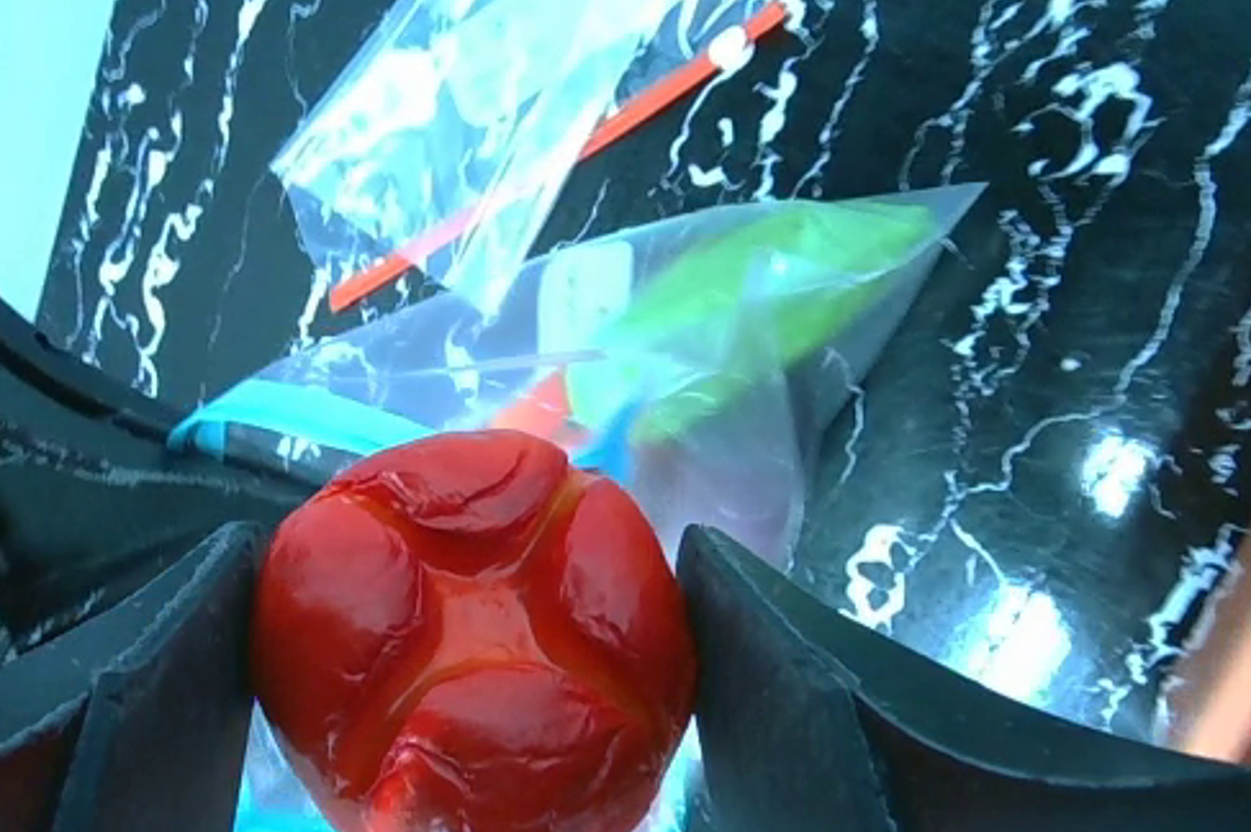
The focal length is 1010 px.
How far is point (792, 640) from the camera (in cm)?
9.8
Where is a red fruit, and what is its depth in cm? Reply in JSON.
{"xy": [479, 663], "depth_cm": 11.9}
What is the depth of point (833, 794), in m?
0.084
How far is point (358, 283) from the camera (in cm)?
53.5
